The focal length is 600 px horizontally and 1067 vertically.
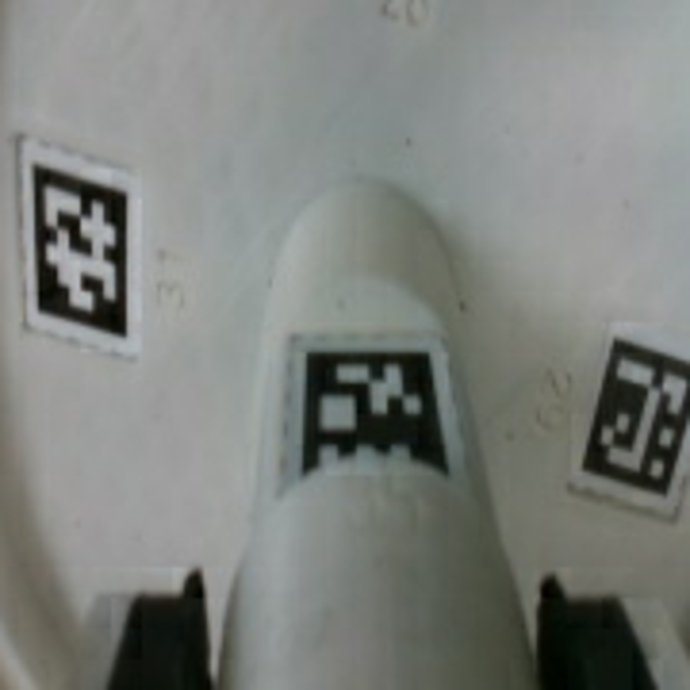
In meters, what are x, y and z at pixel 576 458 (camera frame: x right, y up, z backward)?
(0.053, -0.015, -0.141)

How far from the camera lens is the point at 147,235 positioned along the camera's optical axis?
13.1 centimetres

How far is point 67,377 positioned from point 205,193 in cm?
4.4

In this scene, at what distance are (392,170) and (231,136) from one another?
3.4 cm

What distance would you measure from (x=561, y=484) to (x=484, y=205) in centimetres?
4.4

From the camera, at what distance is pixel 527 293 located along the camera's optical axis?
0.430ft

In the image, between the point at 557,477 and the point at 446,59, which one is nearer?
the point at 446,59

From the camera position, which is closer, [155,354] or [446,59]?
[446,59]

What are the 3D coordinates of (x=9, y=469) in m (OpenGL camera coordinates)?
(-0.081, -0.017, -0.146)

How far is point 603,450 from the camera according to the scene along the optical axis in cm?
14.0

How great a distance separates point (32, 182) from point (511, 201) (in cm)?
10.1

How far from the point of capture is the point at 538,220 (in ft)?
0.415

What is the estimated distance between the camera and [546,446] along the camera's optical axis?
0.141 meters

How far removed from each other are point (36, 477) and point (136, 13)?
7.2 cm

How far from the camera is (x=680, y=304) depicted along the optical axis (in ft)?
0.426

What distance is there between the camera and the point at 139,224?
13.0 centimetres

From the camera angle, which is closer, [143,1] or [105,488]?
[143,1]

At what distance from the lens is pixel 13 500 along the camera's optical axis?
14.8cm

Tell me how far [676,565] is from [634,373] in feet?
0.106

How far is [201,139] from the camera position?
12.5 cm

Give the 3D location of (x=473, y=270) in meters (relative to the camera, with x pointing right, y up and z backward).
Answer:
(0.028, 0.009, -0.130)
